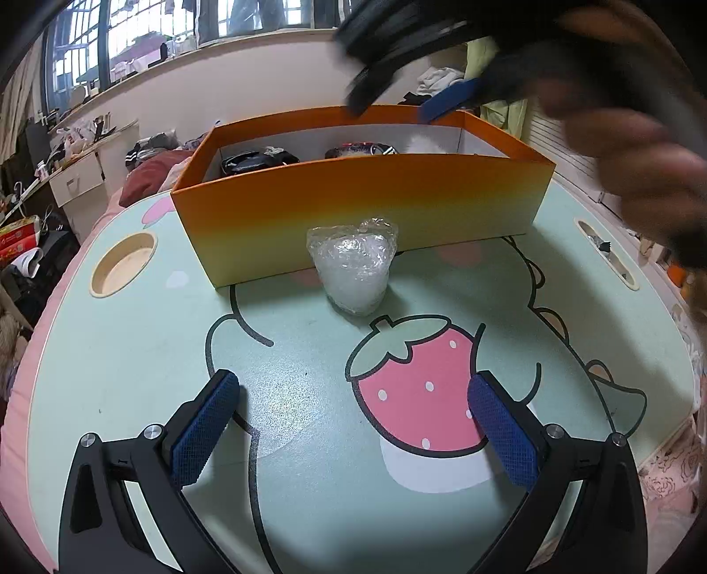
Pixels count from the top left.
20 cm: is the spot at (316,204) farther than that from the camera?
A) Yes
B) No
B
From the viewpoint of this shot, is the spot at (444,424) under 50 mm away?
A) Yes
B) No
B
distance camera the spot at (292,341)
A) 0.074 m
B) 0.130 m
B
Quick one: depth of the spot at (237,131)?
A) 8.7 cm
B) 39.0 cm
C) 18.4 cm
C
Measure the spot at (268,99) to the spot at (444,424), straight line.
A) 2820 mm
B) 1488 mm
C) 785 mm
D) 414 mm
B
